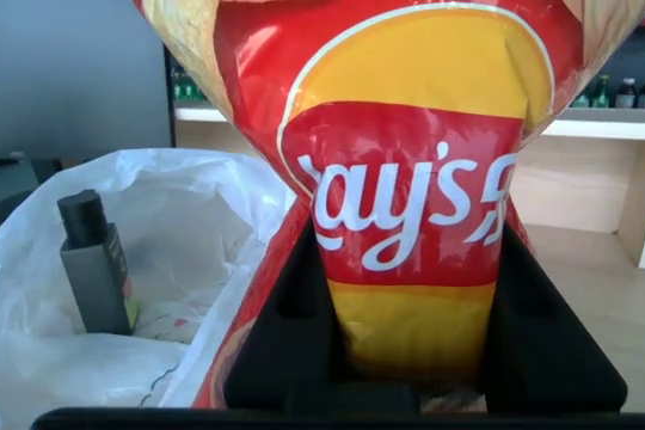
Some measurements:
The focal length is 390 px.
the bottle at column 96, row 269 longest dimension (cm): 13.8
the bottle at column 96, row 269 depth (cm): 36.2
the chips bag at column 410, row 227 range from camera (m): 0.068
